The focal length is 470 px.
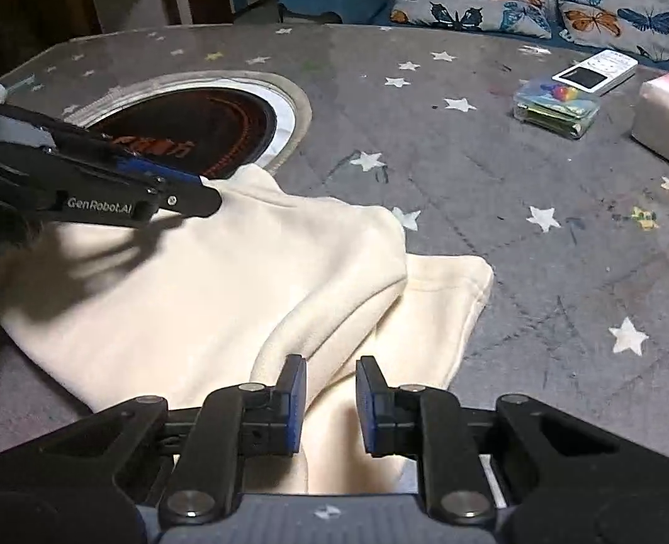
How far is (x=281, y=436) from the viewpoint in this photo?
0.09 meters

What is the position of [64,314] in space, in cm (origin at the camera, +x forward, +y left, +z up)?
(20.6, 13.5, -2.2)

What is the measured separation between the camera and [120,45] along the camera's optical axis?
2.093 ft

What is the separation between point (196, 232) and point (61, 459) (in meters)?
0.20

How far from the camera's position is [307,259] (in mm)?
221

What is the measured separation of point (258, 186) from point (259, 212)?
31 mm

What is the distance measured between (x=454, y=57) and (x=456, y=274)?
13.32 inches

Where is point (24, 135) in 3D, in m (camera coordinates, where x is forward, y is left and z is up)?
(0.194, 0.159, 0.069)

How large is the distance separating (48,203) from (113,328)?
66 millimetres

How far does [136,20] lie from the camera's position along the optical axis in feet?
7.84

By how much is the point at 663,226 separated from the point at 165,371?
0.975 feet

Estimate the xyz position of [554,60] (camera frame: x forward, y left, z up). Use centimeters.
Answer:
(44.7, -24.9, 23.6)

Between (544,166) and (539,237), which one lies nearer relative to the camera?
(539,237)

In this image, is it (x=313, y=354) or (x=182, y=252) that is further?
(x=182, y=252)

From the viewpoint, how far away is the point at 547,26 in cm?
141.6

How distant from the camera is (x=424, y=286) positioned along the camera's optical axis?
0.21 m

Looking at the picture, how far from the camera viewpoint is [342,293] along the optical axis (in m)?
0.17

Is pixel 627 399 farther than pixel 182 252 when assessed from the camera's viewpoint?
No

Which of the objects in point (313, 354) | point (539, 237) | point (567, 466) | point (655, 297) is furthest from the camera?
point (539, 237)

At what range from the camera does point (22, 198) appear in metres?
0.15

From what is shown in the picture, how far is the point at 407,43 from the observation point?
496 mm

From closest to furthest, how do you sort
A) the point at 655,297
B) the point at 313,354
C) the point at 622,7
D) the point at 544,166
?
the point at 313,354 → the point at 655,297 → the point at 544,166 → the point at 622,7

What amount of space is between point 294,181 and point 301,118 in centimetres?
9.3
